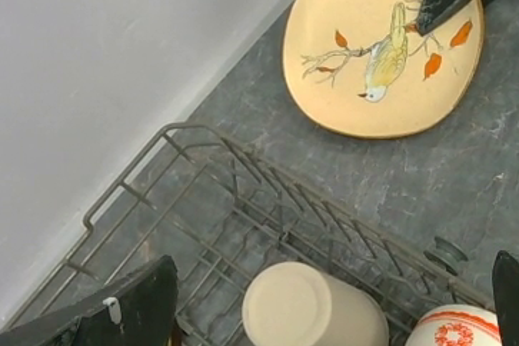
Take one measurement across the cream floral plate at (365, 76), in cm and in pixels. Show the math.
Real size ≈ 20.0 cm
Edge pixels: (283, 42), (482, 42)
Size in pixels = 482 - 283 = 199 px
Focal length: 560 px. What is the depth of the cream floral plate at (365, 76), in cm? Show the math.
Depth = focal length × real size / size in pixels = 560 × 20.0 / 199 = 56.3 cm
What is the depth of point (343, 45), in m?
0.58
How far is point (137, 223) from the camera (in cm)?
58.9
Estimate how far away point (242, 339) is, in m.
0.50
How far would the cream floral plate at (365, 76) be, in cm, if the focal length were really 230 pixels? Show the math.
Depth = focal length × real size / size in pixels = 230 × 20.0 / 199 = 23.1 cm
